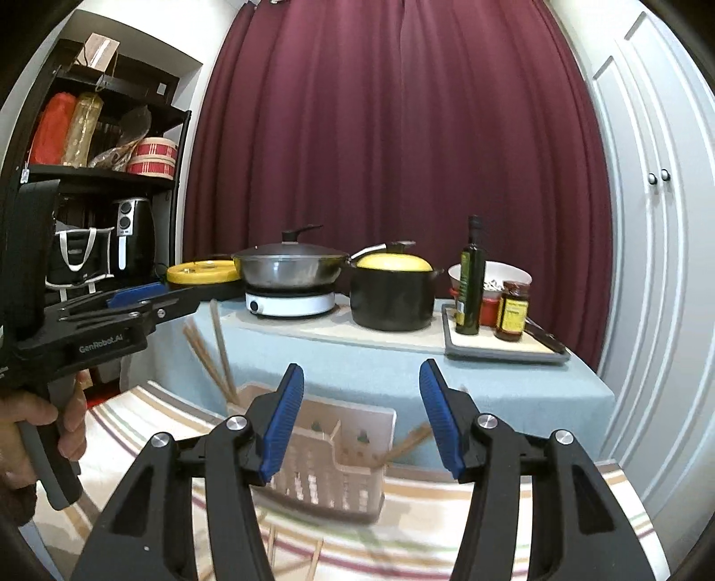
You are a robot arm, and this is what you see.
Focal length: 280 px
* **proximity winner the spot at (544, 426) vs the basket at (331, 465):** basket at (331, 465)
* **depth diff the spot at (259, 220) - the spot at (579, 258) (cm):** 40.6
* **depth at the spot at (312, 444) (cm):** 23.4
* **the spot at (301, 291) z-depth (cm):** 65.8
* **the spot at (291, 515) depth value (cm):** 25.5
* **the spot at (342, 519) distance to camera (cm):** 25.4
